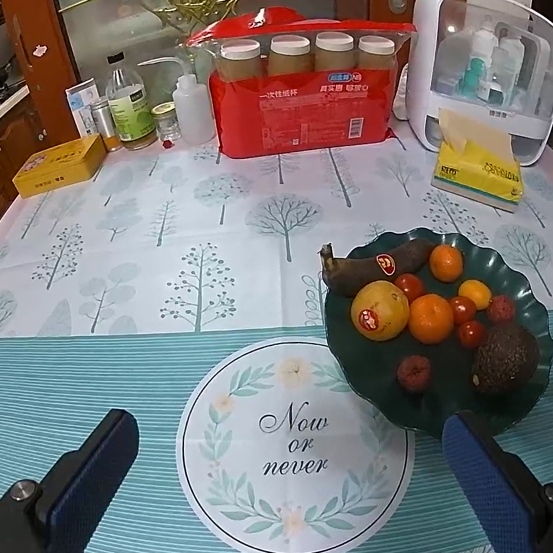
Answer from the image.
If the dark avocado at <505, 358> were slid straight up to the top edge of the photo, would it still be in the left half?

No.

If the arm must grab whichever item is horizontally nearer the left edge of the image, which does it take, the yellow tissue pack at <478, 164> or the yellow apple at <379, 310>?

The yellow apple.

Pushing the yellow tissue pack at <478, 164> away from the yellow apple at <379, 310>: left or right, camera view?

Right.

